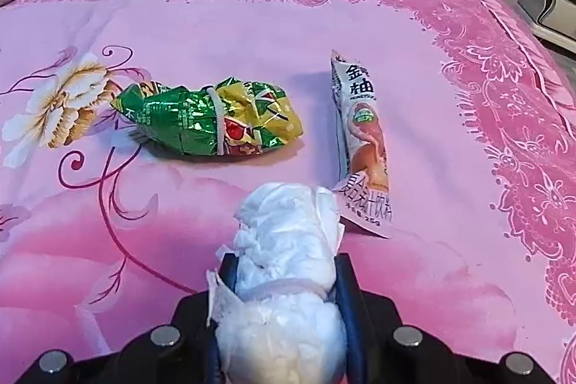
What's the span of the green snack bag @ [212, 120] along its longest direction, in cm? About 9.5 cm.
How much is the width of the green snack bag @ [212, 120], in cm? About 4.0 cm.
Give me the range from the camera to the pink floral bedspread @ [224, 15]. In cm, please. About 33.0 cm.
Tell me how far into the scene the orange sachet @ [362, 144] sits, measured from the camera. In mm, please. About 207 mm.
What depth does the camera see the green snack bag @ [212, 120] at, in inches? About 7.8 in.
